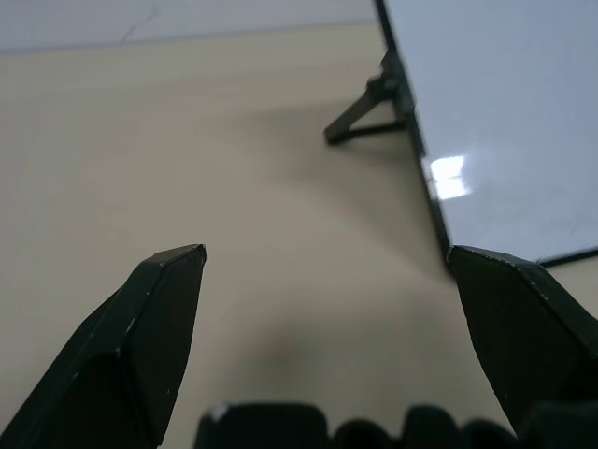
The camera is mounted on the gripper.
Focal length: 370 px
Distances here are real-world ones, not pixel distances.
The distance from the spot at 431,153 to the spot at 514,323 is twelve centimetres.
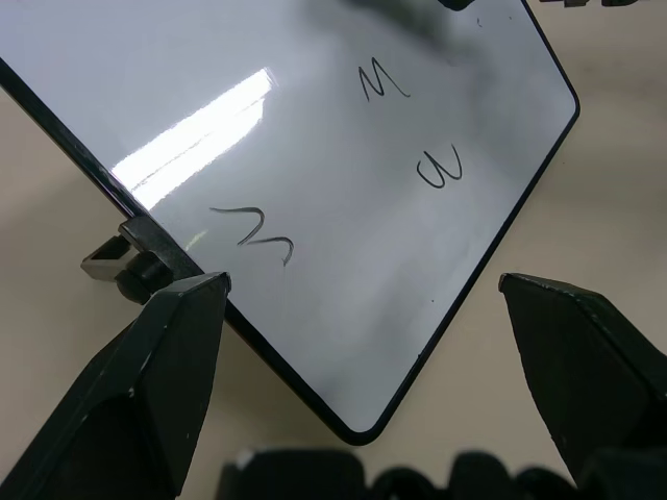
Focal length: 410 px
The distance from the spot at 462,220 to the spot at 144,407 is seventeen centimetres.
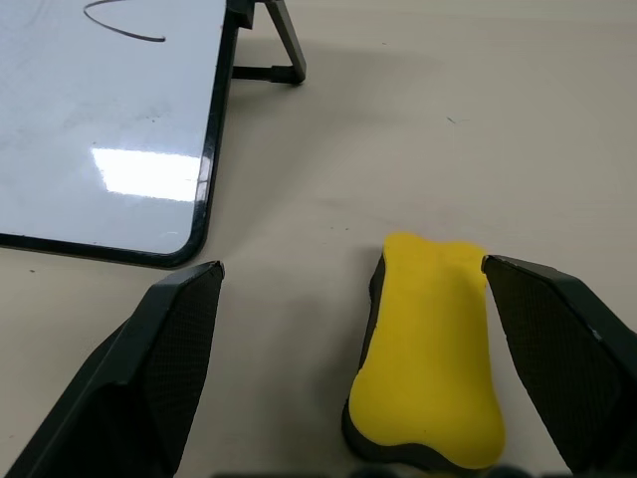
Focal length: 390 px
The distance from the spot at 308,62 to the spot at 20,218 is thirteen centimetres.
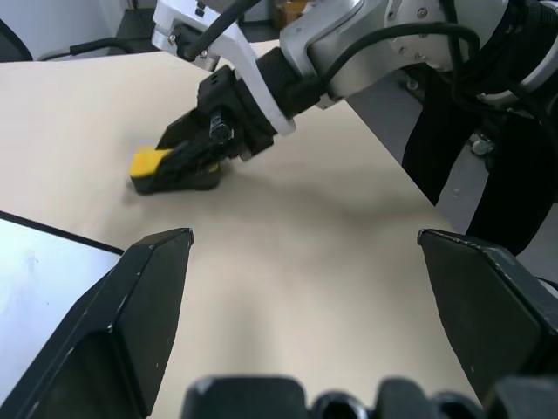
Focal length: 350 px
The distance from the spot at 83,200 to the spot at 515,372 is thirty-one centimetres.
